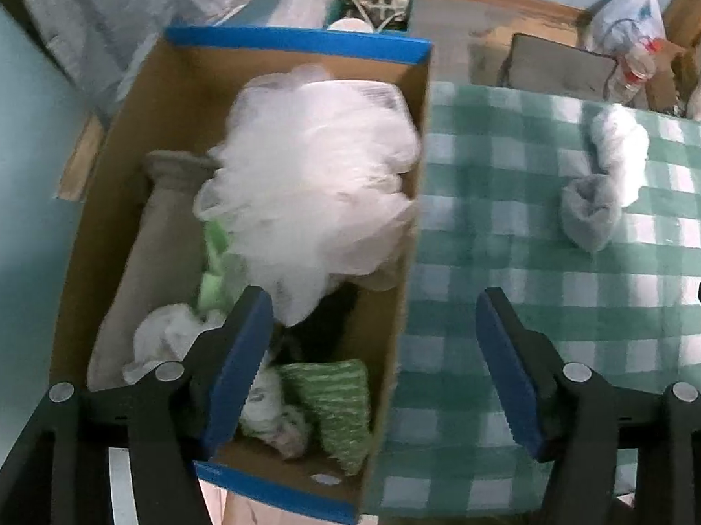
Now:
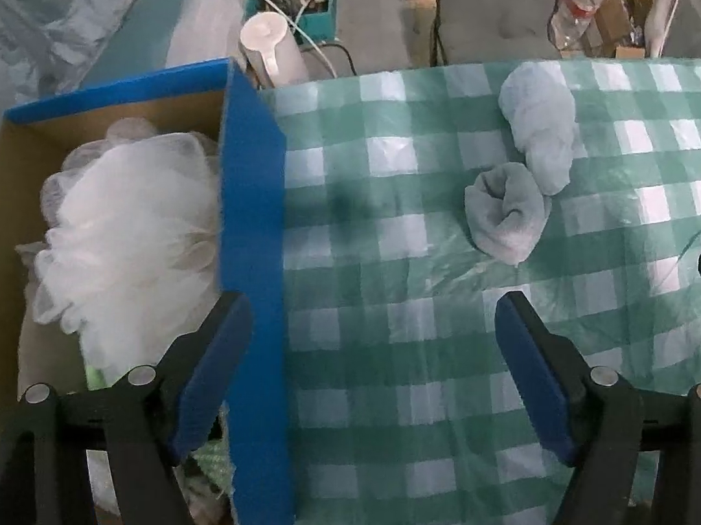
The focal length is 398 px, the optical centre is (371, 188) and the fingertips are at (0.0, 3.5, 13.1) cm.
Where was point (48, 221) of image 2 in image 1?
[232, 131]
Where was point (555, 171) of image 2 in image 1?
[628, 189]
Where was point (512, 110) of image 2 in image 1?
[600, 138]
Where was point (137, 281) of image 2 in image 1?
[325, 197]
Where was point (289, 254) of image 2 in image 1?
[420, 215]
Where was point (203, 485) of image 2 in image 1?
[297, 414]
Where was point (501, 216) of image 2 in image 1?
[589, 211]
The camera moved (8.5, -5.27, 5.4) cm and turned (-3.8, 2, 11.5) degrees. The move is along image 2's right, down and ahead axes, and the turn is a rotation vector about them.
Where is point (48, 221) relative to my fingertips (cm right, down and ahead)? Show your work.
In image 1: (232, 131)
Lens distortion: too large to triangulate
Depth: about 17.2 cm
Right of the camera: about -18.5 cm
Down from the camera: about 1.9 cm
From the fingertips = (right, down, depth) - fingertips = (-18.5, 1.9, 17.2) - (0.0, 3.5, 13.1) = (-18.5, -1.6, 4.1) cm
If I closed now, would that point be between the fingertips? no
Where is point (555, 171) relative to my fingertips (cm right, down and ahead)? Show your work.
In image 1: (628, 189)
Lens distortion: too large to triangulate
Depth: about 24.5 cm
Right of the camera: about 12.3 cm
Down from the camera: about -1.1 cm
From the fingertips = (right, down, depth) - fingertips = (12.3, -1.1, 24.5) - (0.0, 3.5, 13.1) = (12.3, -4.6, 11.4) cm
If I closed now, would that point be between the fingertips? no
